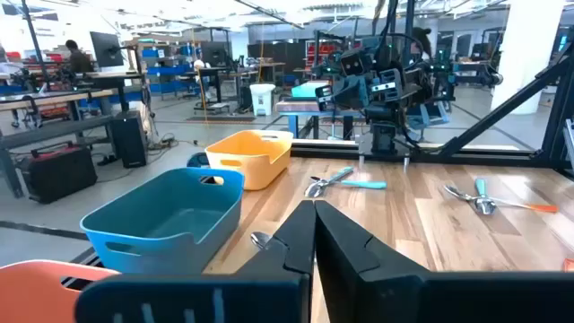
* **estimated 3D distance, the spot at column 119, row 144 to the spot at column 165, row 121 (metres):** 1.88
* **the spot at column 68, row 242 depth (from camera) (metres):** 1.95
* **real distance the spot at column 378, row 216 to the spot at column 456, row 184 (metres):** 0.22
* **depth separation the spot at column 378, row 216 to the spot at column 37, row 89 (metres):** 2.84
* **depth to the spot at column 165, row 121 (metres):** 5.09
